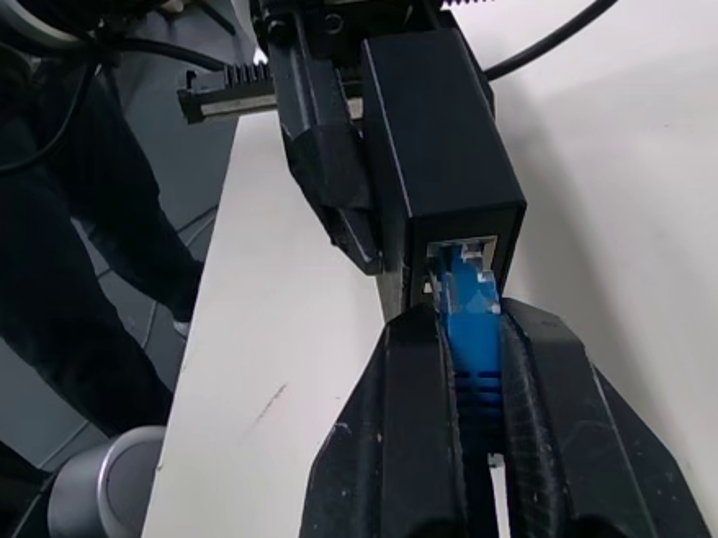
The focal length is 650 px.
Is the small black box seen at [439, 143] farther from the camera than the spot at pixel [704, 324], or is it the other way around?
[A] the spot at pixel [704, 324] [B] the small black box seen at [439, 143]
[A] the spot at pixel [704, 324]
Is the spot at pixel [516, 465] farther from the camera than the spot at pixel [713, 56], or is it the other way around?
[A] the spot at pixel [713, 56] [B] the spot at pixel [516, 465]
[A] the spot at pixel [713, 56]
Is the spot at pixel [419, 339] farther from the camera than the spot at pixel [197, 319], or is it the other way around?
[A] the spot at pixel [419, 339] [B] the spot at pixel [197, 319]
[B] the spot at pixel [197, 319]
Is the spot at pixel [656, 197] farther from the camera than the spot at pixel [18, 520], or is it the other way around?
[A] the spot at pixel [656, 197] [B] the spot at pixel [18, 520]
[B] the spot at pixel [18, 520]
